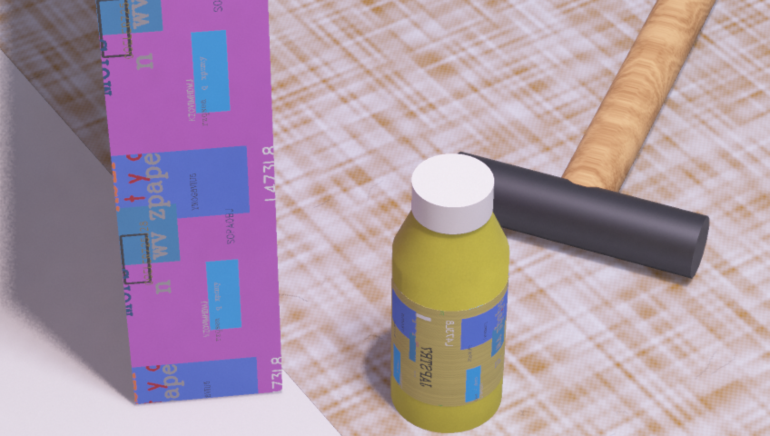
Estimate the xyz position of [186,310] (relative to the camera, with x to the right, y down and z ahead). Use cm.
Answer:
(-7.5, 3.5, 87.9)

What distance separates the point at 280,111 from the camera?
3.437ft

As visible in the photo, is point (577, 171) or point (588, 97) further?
point (588, 97)

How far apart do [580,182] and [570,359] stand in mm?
84

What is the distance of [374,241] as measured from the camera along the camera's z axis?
982 mm

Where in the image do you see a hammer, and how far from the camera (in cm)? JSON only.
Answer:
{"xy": [608, 160], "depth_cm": 98.5}

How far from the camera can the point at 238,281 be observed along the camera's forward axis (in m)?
0.872

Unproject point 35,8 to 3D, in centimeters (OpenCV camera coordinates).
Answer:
(-16.7, -10.0, 110.6)

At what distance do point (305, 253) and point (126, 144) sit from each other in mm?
170

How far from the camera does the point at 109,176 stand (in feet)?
3.326

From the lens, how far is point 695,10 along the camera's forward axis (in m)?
1.069

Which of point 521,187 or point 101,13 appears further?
point 521,187

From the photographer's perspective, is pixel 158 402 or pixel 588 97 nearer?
pixel 158 402

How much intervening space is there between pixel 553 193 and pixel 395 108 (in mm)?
113

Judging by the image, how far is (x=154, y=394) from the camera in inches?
35.68

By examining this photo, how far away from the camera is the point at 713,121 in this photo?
1043mm

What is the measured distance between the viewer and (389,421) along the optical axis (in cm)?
90.3

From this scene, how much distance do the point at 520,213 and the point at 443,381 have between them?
11.6 centimetres
